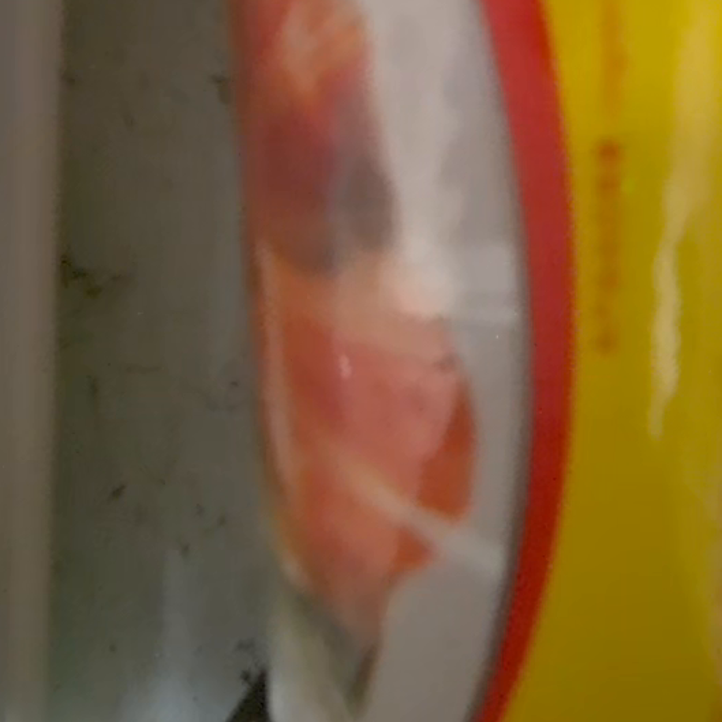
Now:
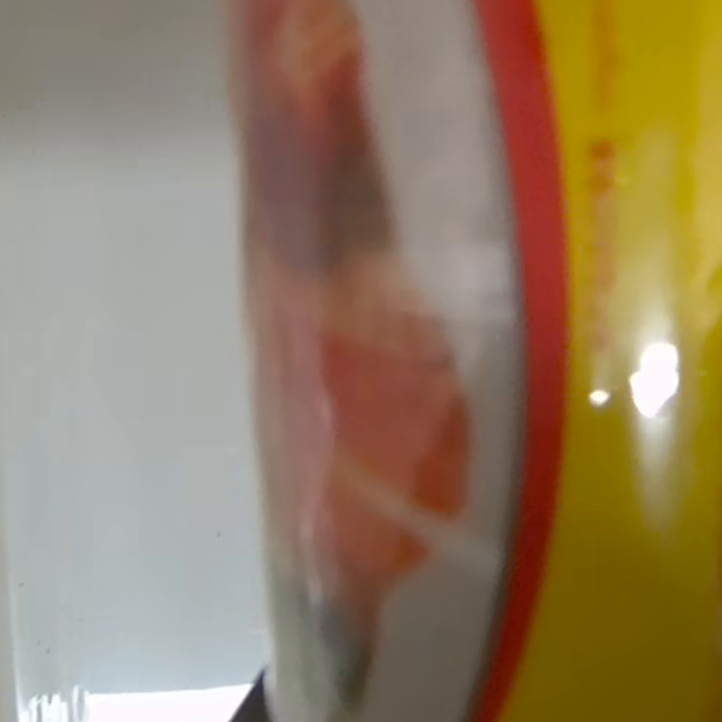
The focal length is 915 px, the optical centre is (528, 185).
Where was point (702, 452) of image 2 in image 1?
moved
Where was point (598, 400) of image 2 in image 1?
moved
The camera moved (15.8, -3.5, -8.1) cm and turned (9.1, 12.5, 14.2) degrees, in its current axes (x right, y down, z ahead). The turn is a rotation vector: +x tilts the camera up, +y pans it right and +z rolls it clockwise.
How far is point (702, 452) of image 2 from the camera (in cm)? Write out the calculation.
Match in image 1: it moved, so can't triangulate
Depth by eye: about 5.9 cm
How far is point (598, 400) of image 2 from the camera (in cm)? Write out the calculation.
Match in image 1: it moved, so can't triangulate
Depth by eye: about 5.7 cm
